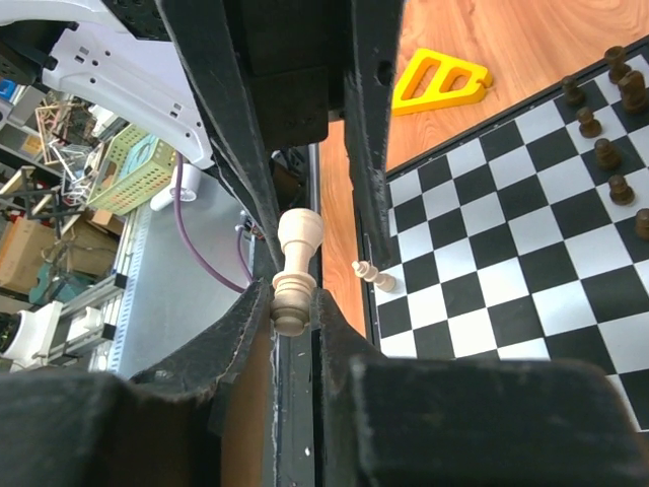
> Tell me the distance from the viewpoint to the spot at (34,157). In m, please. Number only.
3.990
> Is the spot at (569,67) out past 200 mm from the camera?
yes
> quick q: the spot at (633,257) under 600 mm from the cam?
yes
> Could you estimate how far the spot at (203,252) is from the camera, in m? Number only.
0.746
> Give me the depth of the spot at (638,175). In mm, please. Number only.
339
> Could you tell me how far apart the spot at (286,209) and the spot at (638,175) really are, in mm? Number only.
400
